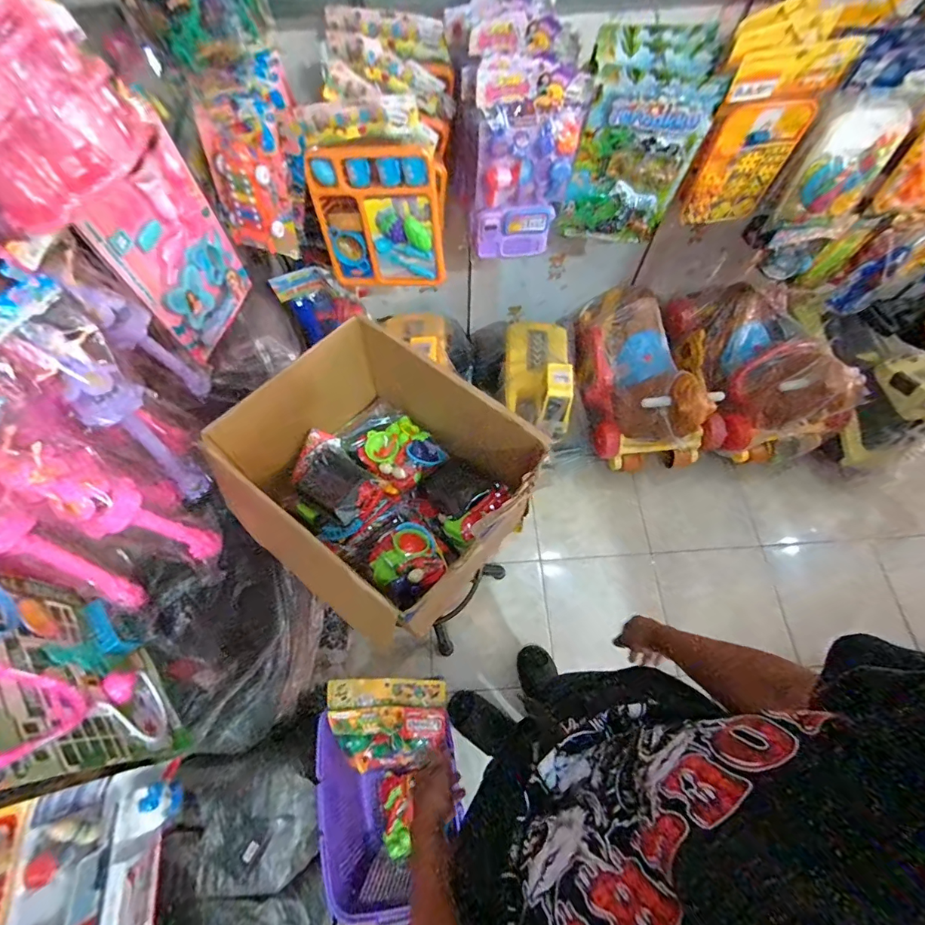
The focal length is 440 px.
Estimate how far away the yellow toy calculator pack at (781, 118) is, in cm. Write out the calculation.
Edge pixels: (819, 42), (692, 226)
Actual span ≈ 48.0 cm
Apparent span = √((819 − 692)² + (226 − 42)²) = 224 px
Distance from the camera = focal length × actual span / apparent span = 440 × 48.0 / 224 = 94.3 cm
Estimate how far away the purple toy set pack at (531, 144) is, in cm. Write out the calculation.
Edge pixels: (534, 57), (527, 256)
Actual span ≈ 41.8 cm
Apparent span = √((534 − 527)² + (256 − 57)²) = 199 px
Distance from the camera = focal length × actual span / apparent span = 440 × 41.8 / 199 = 92.4 cm
